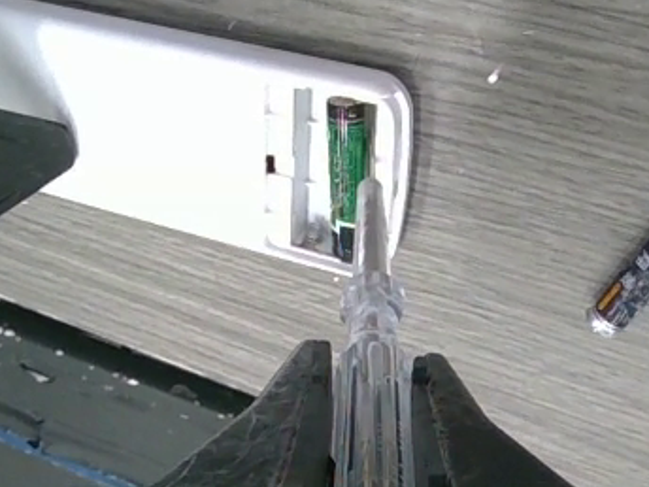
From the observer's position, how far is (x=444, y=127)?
0.202 metres

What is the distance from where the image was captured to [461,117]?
0.198 m

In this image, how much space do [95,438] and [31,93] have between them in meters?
0.155

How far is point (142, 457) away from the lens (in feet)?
1.064

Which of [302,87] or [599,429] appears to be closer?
[302,87]

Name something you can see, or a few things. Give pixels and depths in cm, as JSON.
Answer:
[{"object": "green battery", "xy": [346, 159], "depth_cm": 20.3}]

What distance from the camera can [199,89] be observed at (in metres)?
0.210

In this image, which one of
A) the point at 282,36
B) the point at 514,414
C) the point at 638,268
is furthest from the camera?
the point at 514,414

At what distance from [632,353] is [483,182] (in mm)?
60

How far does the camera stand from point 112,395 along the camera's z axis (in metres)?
0.312

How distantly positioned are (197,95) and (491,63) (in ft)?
0.243

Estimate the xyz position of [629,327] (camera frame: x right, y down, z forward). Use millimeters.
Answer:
(79, 22, 204)

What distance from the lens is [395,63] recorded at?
0.654ft

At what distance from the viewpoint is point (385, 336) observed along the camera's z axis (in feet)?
0.455

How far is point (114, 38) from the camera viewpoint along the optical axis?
21.4cm

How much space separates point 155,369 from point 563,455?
5.79 inches

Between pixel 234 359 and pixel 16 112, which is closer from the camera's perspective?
pixel 16 112

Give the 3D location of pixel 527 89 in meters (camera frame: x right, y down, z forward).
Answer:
(0.047, -0.036, 0.188)
